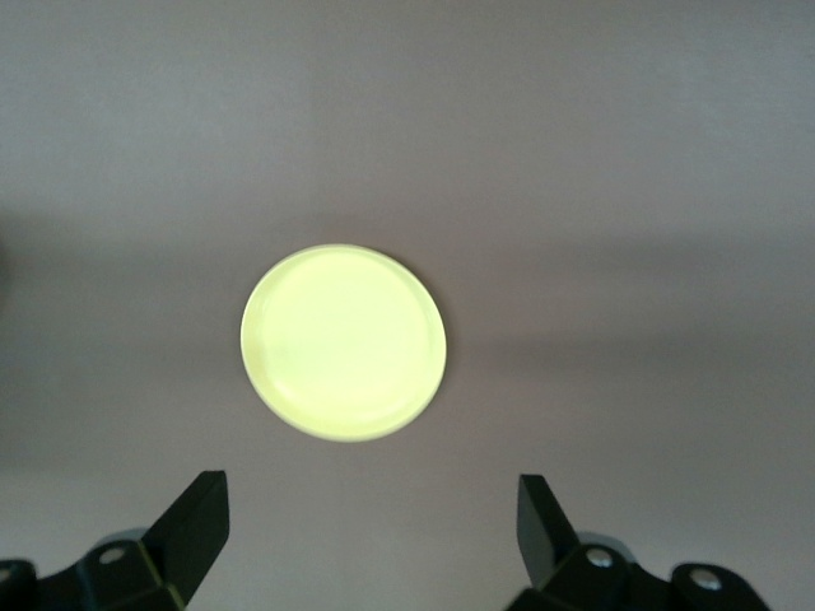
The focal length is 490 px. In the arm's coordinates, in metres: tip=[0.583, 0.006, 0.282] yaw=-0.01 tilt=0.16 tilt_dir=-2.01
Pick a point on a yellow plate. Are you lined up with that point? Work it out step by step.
Yellow plate: pixel (344, 346)
Where the gripper would land: (416, 294)
Error right in the picture ~ -0.065 m
Error up in the picture ~ -0.051 m
Picture right, in the arm's axes = (cos(yaw), sin(yaw)) = (cos(-0.01), sin(-0.01)) = (1.000, -0.010)
Picture up, in the arm's axes = (-sin(yaw), cos(yaw)) = (0.010, 1.000)
Move = error right * picture right + error up * picture up = -0.065 * (1.000, -0.010) + (-0.051) * (0.010, 1.000) = (-0.066, -0.050) m
New position = tip + move = (0.583, 0.006) + (-0.066, -0.050) = (0.517, -0.044) m
Distance to move = sqrt((-0.066)**2 + (-0.050)**2) = 0.083 m
Lined up (within 0.02 m)? 0.083 >= 0.02, so no
